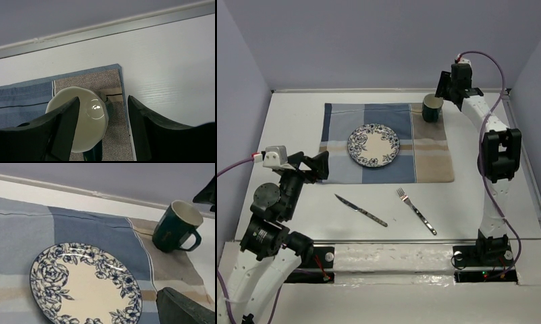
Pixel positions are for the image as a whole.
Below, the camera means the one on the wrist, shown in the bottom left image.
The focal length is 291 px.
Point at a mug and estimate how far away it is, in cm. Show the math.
Location: (175, 227)
Edge pixels: (165, 252), (195, 207)
Span in pixels = √((195 − 165)² + (252 − 207)²) = 54 px
Physical span ≈ 12.6 cm
Depth = focal length × physical span / span in pixels = 291 × 12.6 / 54 = 67.9 cm
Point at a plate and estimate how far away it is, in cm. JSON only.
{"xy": [87, 291], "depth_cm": 53.6}
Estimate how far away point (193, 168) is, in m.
0.801
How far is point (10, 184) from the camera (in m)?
0.675
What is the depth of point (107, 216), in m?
0.714
